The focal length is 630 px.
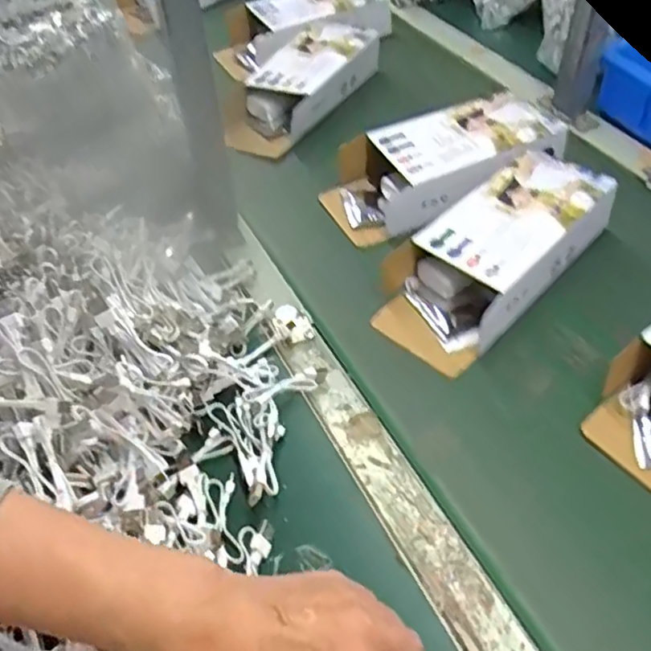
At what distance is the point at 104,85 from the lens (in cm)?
61.2

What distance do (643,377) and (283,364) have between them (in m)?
0.289

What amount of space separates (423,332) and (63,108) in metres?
0.396

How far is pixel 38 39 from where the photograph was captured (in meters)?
0.572

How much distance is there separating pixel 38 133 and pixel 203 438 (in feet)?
1.101

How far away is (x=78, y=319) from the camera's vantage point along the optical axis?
445mm

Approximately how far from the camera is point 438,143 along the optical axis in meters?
0.660

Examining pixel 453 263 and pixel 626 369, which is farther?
pixel 453 263

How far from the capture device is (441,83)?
0.889 metres

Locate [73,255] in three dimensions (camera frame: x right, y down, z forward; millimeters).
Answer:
(-210, -58, 528)

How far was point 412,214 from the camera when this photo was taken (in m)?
0.648

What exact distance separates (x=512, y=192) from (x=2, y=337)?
452 millimetres

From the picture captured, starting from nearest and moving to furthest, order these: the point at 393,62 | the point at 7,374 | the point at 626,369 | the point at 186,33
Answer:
the point at 7,374, the point at 626,369, the point at 186,33, the point at 393,62

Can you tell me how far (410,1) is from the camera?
980 mm

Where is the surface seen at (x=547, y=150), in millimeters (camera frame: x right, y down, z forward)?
(232, -183, 662)

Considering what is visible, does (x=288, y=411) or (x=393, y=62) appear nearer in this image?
(x=288, y=411)

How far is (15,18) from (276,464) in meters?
0.524

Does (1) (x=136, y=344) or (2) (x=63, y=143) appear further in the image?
(2) (x=63, y=143)

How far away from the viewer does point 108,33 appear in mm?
592

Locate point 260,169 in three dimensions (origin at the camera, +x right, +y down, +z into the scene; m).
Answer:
(-0.074, -0.180, 0.728)

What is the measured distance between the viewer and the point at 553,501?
0.509 m

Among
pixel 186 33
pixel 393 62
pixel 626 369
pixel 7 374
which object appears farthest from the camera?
pixel 393 62

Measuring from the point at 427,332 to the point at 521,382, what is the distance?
94 mm
